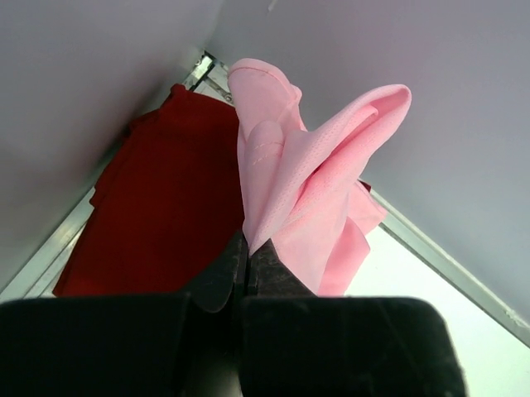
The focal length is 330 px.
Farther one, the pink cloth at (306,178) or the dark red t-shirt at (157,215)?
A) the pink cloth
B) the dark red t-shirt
B
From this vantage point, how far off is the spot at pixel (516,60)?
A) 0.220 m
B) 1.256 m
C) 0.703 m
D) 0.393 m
A
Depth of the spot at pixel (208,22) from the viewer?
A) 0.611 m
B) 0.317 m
B
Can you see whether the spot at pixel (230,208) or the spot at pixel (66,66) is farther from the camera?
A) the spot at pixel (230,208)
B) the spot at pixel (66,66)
A
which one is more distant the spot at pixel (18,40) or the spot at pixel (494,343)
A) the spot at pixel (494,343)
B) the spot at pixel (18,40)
A
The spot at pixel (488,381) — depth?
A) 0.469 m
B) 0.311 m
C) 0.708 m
A
